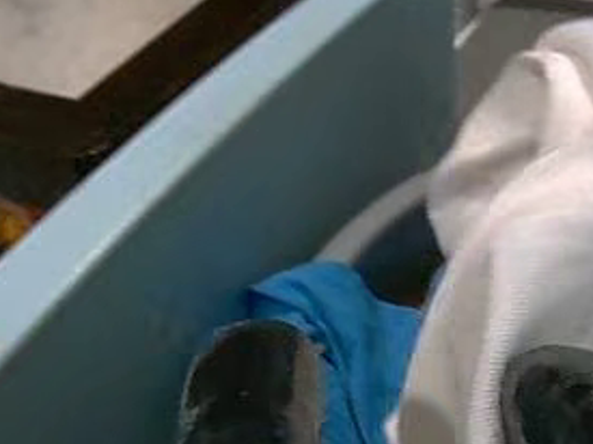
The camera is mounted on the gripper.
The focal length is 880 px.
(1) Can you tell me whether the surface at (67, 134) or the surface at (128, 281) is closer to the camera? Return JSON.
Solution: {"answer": "surface at (128, 281)"}
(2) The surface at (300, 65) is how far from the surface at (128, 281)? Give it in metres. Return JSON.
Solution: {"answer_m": 0.121}
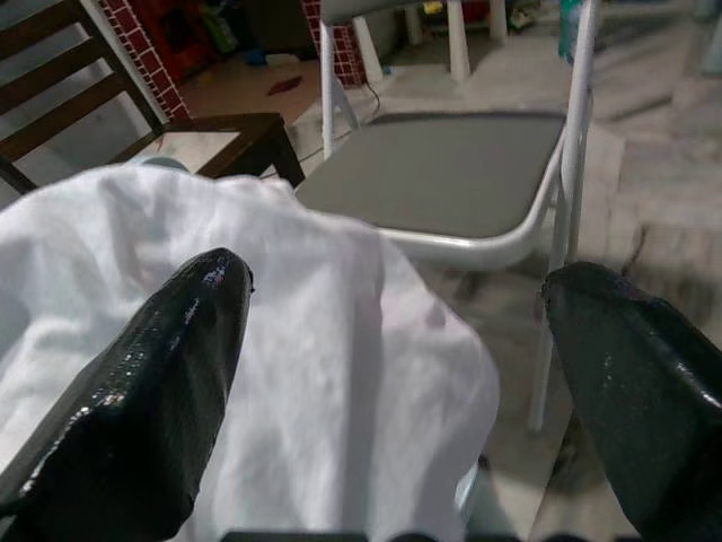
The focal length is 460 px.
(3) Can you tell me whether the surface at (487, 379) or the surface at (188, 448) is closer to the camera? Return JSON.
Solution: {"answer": "surface at (188, 448)"}
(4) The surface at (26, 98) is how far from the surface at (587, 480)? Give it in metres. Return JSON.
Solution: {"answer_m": 1.309}
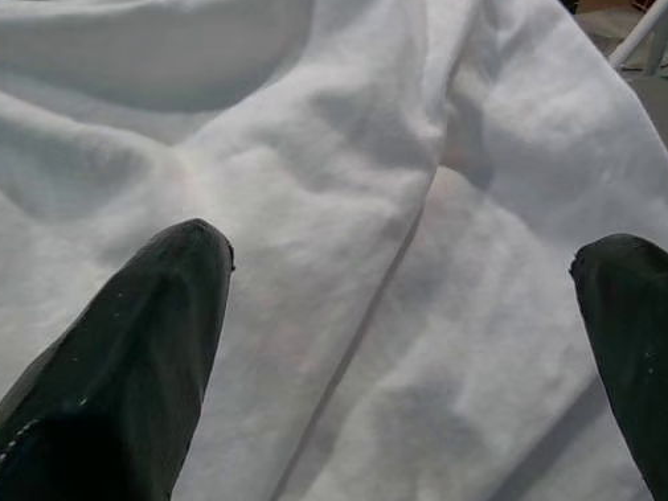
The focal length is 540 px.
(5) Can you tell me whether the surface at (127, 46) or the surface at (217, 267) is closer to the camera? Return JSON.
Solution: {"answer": "surface at (217, 267)"}
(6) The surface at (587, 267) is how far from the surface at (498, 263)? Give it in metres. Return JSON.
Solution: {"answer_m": 0.064}
